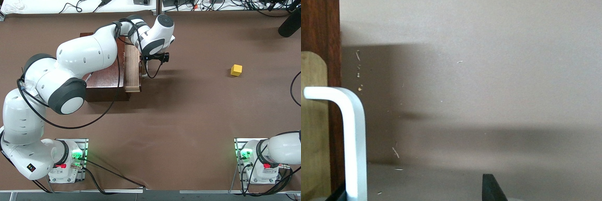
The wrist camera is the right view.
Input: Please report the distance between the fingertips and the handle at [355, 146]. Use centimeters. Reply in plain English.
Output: The separation between the fingertips and the handle at [355, 146] measures 7 cm.
